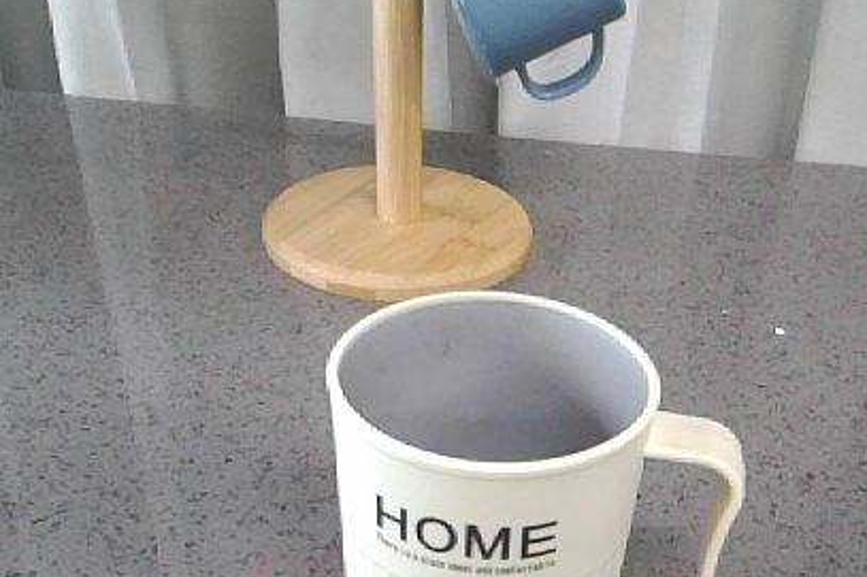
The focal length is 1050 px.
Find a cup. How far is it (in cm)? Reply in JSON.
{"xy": [499, 422], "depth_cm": 32.0}
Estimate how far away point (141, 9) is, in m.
0.628
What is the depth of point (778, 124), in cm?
65.6
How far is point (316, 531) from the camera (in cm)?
35.6
